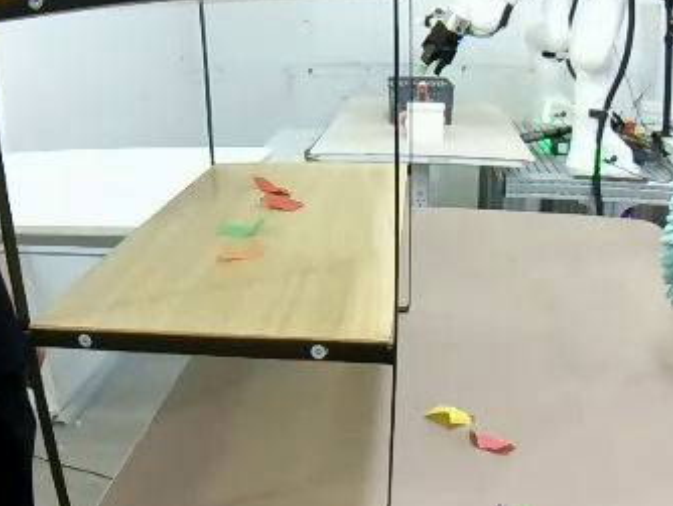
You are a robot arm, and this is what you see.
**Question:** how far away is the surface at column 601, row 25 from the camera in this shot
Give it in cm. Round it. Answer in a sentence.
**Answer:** The distance between the lens and the surface at column 601, row 25 is 197 cm.

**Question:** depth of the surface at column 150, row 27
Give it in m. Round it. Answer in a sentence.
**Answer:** The camera is separated from the surface at column 150, row 27 by 2.96 m.

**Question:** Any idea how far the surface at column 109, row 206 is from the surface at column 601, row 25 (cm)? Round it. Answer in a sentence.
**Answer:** Taking depth into account, the surface at column 109, row 206 and the surface at column 601, row 25 are 149 cm apart.

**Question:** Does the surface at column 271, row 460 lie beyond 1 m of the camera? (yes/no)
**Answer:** No

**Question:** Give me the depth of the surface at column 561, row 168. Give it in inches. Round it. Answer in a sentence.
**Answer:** The z-distance from the camera to the surface at column 561, row 168 is 86 in.

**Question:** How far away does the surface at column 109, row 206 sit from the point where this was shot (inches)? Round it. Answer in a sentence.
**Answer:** Along the camera's viewing axis, the surface at column 109, row 206 is 51 in out.

